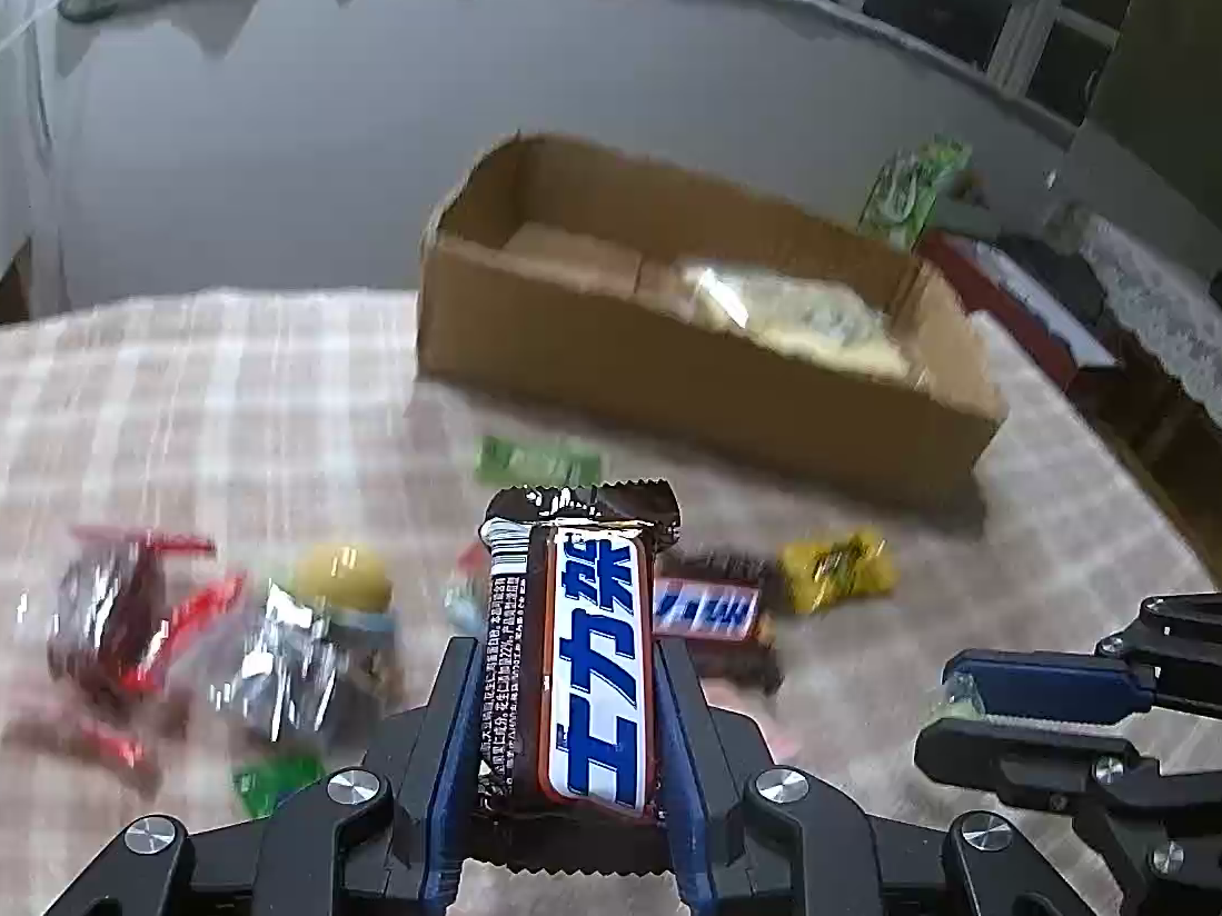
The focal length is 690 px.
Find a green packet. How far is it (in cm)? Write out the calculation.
Location: (509, 461)
Endpoints: (478, 458), (602, 473)
Apparent span = √((602 − 478)² + (473 − 458)²) = 125 px
Real span ≈ 4.7 cm
Distance = focal length × real span / apparent span = 690 × 4.7 / 125 = 25.9 cm
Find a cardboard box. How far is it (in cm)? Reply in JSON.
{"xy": [539, 316], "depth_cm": 25.2}
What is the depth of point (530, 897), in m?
0.151
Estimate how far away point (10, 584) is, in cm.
17.2
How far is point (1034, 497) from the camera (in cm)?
32.5
